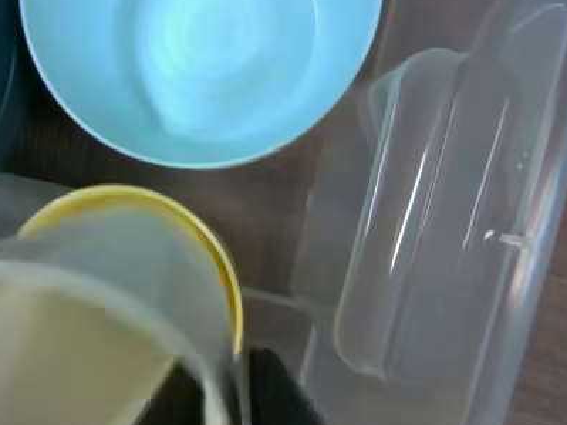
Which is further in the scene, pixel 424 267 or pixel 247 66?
pixel 424 267

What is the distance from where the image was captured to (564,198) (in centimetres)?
22.6

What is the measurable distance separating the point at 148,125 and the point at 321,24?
0.082 metres

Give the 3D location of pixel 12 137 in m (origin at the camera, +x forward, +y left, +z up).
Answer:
(0.182, 0.114, 0.032)

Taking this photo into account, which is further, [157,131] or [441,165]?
[441,165]

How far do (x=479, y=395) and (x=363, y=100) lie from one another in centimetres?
15.1

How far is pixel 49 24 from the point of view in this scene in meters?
0.152

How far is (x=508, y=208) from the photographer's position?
0.225m

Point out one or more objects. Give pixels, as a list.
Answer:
- yellow cup (232, 292)

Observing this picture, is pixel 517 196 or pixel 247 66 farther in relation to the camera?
pixel 517 196

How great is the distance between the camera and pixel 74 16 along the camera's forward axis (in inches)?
6.46

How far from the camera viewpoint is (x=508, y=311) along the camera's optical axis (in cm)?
22.8

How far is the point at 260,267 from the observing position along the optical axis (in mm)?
223

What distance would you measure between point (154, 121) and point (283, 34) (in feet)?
0.214

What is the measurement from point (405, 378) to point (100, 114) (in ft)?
0.599

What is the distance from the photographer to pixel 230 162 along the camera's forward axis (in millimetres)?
150

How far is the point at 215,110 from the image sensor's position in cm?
19.4

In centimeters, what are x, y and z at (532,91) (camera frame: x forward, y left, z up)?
(22.2, -11.4, 5.6)
